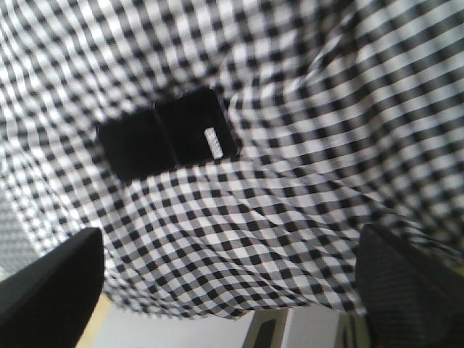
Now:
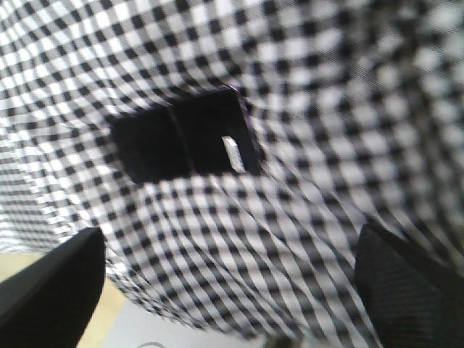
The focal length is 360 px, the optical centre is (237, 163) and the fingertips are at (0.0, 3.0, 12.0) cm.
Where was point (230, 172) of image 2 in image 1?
[212, 160]
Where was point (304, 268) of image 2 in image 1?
[281, 236]
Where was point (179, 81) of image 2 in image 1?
[163, 83]
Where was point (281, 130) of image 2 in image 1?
[254, 117]
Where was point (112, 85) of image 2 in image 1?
[101, 90]
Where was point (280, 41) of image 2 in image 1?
[250, 42]
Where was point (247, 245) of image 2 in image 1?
[230, 223]
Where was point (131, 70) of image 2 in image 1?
[120, 75]
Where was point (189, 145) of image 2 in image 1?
[173, 140]
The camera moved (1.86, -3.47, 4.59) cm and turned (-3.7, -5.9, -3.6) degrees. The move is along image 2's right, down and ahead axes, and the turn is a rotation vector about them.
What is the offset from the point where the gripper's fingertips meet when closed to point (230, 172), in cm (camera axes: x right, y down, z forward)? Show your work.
Match in image 1: (212, 160)
Lens distortion: small
With the camera's turn undone = (212, 160) rotated by (3.7, 5.9, 3.6) degrees = (250, 136)
Disparity in y = 136 - 172 = -36 px
Pixels from centre = 136 - 163 = -27 px
Depth = (focal length * move down - pixels from centre * move ahead) / disparity = (360 * (-3.47) - (-27) * 4.59) / (-36) = (-1249.2 - (-123.93)) / (-36) = -1125.27 / (-36) = 31.3 cm
Right of the camera = (x - centre x) * depth / focal length = (230 - 237) * 31.3 / 360 = -0.6 cm
Down from the camera = (y - centre y) * depth / focal length = (172 - 163) * 31.3 / 360 = 0.8 cm
Offset = (right, down, depth) - fingertips = (-0.6, 0.8, 31.3) - (0.0, 3.0, 12.0) = (-0.6, -2.2, 19.3) cm
Would the fingertips close on that exact spot? no
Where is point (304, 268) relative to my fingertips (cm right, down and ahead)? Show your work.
Match in image 1: (281, 236)
Lens distortion: small
With the camera's turn undone = (281, 236) rotated by (3.7, 5.9, 3.6) degrees = (314, 217)
Disparity in y = 217 - 268 = -51 px
Pixels from centre = 217 - 163 = 54 px
Depth = (focal length * move down - pixels from centre * move ahead) / disparity = (360 * (-3.47) - 54 * 4.59) / (-51) = (-1249.2 - 247.86) / (-51) = -1497.06 / (-51) = 29.4 cm
Right of the camera = (x - centre x) * depth / focal length = (304 - 237) * 29.4 / 360 = 5.5 cm
Down from the camera = (y - centre y) * depth / focal length = (268 - 163) * 29.4 / 360 = 8.6 cm
Offset = (right, down, depth) - fingertips = (5.5, 8.6, 29.4) - (0.0, 3.0, 12.0) = (5.5, 5.6, 17.4) cm
Would the fingertips close on that exact spot? no
